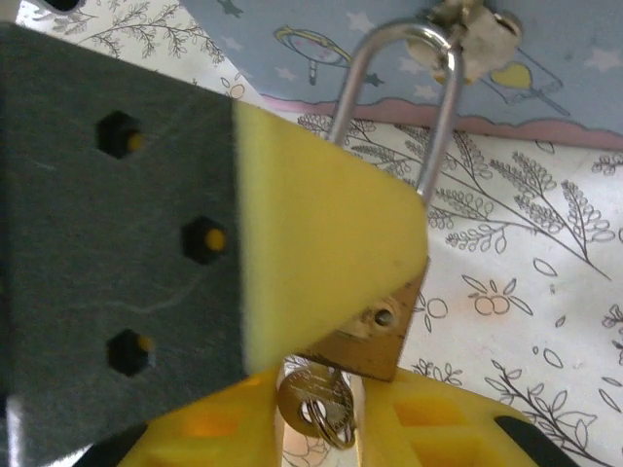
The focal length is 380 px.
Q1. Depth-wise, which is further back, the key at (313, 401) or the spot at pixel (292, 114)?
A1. spot at pixel (292, 114)

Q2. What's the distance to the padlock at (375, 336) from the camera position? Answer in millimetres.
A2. 72

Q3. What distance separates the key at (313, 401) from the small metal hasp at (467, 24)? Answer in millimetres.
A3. 85

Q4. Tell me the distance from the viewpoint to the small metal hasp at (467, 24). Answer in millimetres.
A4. 76

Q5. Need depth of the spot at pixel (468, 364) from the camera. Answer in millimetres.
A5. 104

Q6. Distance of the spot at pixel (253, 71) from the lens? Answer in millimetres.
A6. 132

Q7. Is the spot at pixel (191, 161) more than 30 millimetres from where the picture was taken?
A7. yes

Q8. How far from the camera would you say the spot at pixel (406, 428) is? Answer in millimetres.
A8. 61

